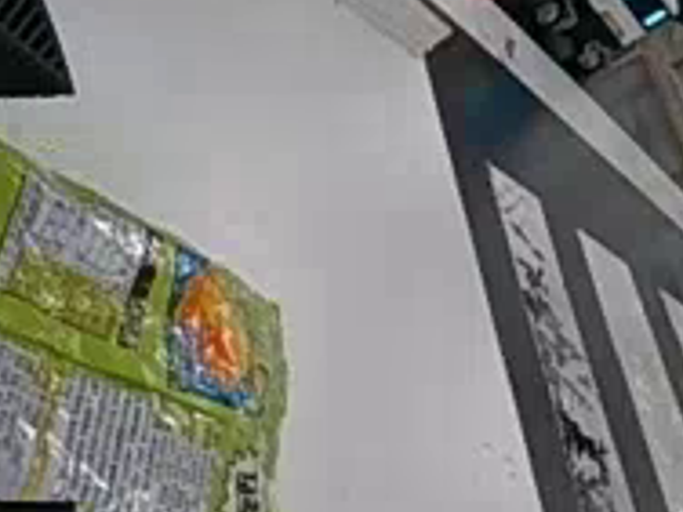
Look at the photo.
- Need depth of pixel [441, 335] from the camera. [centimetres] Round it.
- roughly 61 cm
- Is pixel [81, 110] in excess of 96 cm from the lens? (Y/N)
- N
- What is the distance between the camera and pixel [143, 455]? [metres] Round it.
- roughly 0.30 m
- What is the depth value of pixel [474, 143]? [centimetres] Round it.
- roughly 303 cm
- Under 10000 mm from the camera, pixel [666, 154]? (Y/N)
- Y
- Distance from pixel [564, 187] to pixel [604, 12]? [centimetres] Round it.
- roughly 140 cm
